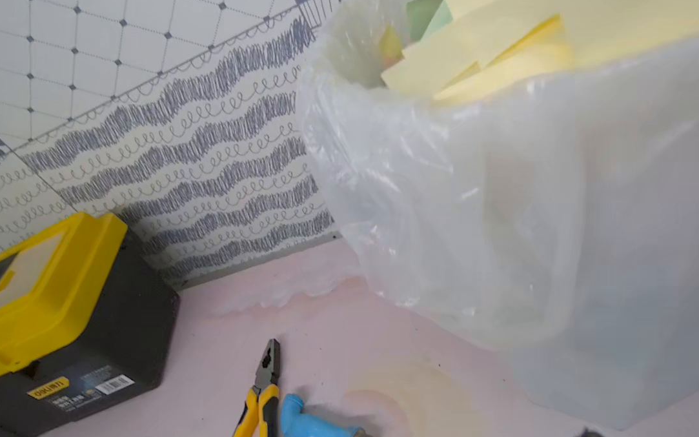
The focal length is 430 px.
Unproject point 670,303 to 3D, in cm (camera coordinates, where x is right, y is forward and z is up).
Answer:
(14.7, 19.3, -3.6)

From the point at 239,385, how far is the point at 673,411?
40.4cm

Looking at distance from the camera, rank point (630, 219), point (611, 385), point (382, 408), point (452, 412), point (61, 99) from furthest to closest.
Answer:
point (61, 99) → point (382, 408) → point (452, 412) → point (611, 385) → point (630, 219)

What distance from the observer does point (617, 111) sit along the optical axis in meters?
0.120

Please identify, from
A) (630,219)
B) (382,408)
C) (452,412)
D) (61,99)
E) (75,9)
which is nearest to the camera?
(630,219)

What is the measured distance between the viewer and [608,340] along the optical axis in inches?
8.61

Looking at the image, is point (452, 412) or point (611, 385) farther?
point (452, 412)

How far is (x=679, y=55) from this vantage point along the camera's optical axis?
10.9 cm

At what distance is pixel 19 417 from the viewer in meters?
0.542

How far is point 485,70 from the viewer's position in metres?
0.153

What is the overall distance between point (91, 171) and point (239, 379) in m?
0.319

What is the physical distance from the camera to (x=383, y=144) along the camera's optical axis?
14.6cm

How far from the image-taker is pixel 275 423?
0.428 metres

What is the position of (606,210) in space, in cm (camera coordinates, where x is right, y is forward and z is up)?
(9.0, 14.8, 0.3)

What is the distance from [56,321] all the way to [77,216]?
0.469 ft

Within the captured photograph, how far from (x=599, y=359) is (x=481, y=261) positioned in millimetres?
132

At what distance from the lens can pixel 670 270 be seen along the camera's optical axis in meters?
0.174

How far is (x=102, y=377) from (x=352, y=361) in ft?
0.976

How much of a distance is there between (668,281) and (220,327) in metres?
0.507

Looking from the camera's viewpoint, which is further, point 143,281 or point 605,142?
point 143,281

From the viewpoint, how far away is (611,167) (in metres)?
0.134

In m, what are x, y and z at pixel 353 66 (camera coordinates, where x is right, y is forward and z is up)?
(0.003, 0.244, 0.080)
